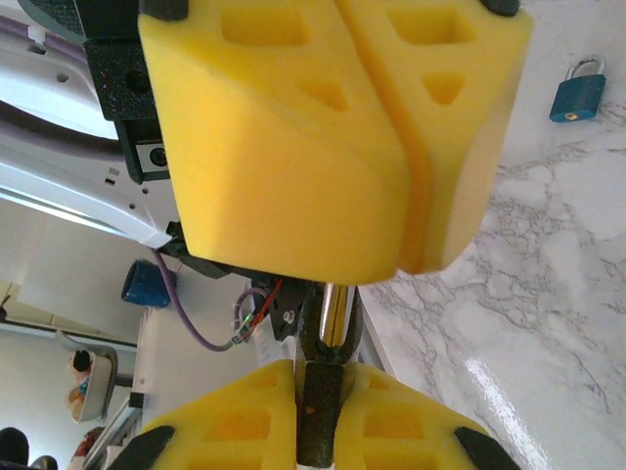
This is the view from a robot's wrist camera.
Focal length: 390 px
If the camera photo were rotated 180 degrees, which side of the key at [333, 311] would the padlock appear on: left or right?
left
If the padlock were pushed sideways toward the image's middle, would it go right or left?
left
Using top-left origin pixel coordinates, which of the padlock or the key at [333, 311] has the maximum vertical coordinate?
the key
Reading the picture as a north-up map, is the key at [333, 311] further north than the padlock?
no
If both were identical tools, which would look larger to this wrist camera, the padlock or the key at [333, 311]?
the key
